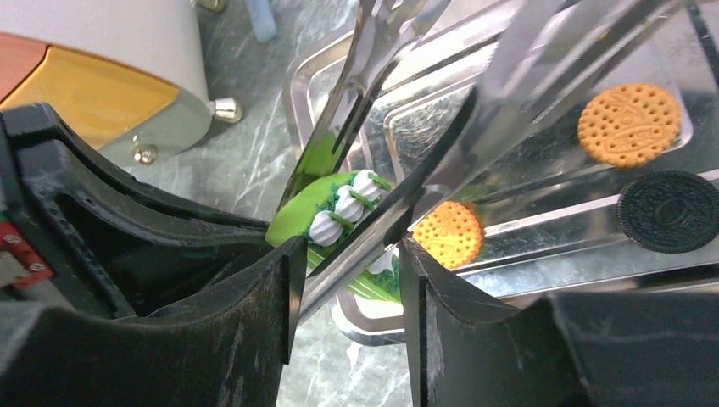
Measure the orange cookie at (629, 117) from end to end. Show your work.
Real span ~ 4.8 cm
Edge pixels: (629, 84), (629, 167)
Span in pixels = 167 - 84 = 83 px
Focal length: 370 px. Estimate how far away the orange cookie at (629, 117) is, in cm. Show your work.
Depth = focal length * real span / span in pixels = 370 * 4.8 / 83 = 21.4 cm
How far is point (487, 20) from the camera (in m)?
0.260
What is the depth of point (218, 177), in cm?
39.5
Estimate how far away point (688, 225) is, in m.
0.194
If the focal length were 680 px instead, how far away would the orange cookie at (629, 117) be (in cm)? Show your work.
Depth = focal length * real span / span in pixels = 680 * 4.8 / 83 = 39.3 cm
